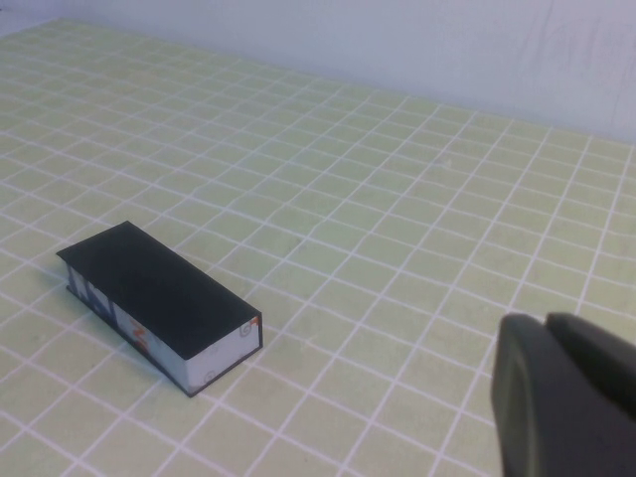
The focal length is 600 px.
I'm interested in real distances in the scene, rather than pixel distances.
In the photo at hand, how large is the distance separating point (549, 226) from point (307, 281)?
0.255 m

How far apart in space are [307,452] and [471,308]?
194 millimetres

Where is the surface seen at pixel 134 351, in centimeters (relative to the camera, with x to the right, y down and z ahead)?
(-13.5, 7.5, 45.2)

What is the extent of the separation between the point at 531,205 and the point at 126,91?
544 mm

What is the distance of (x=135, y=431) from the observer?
398 mm

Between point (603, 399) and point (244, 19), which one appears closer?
point (603, 399)

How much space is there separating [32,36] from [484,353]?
0.888 meters

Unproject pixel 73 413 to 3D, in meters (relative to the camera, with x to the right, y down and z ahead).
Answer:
(-0.163, 0.109, 0.408)

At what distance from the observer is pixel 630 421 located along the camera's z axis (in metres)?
0.078

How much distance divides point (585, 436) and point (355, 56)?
82.6 centimetres

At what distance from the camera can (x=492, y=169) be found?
0.685 metres

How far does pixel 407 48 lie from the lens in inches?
31.55

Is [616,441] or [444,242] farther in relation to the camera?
[444,242]

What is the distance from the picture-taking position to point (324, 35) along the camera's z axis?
0.850m

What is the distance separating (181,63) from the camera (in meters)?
0.906

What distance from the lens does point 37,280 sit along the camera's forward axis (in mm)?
515

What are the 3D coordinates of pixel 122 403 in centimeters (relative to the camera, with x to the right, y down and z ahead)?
(-13.2, 10.5, 41.6)

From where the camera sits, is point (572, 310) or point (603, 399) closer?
point (603, 399)

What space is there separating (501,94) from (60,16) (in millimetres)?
767

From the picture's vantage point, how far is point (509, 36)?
73.2cm

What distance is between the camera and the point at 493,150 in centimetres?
71.9

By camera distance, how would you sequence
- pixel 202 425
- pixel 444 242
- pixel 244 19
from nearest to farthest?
pixel 202 425 < pixel 444 242 < pixel 244 19

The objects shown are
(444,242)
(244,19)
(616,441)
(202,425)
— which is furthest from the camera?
(244,19)
